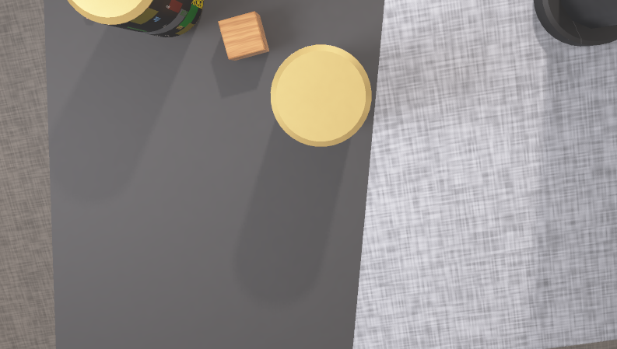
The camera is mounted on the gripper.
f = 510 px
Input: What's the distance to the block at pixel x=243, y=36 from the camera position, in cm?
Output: Approximately 40.9 centimetres.
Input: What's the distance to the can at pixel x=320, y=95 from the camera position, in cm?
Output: Approximately 32.6 centimetres.
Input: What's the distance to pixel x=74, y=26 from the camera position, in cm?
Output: Approximately 44.4 centimetres.
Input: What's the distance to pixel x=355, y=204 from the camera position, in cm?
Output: Approximately 46.4 centimetres.
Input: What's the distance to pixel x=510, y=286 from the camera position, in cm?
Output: Approximately 47.4 centimetres.
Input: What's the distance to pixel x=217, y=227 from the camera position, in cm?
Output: Approximately 47.4 centimetres.
